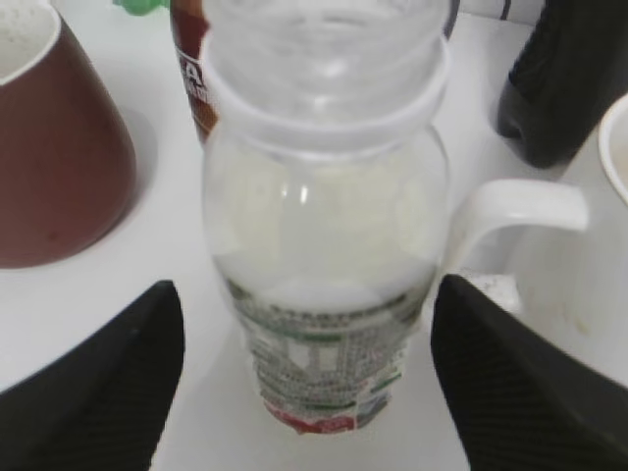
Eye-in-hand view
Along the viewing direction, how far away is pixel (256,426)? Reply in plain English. 0.164 metres.
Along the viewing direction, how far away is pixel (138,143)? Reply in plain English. 0.255 metres.
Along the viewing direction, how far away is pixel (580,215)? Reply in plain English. 0.128 metres.
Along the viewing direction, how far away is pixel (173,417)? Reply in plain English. 0.167 metres.
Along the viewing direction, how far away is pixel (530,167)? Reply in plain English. 0.242 metres.
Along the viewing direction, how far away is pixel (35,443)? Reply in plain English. 0.061 metres.
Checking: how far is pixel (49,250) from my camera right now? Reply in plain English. Estimated at 0.193 metres.
